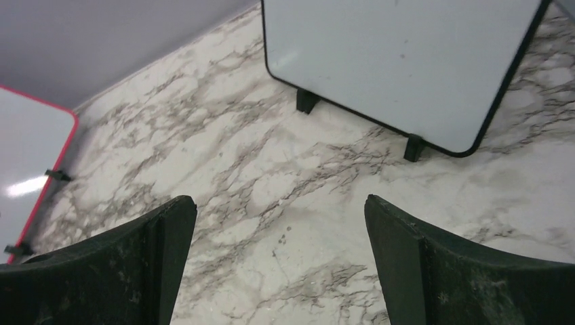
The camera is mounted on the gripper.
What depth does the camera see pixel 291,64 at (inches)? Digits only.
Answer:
15.5
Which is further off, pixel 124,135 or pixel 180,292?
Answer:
pixel 124,135
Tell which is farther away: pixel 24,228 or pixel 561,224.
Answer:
pixel 24,228
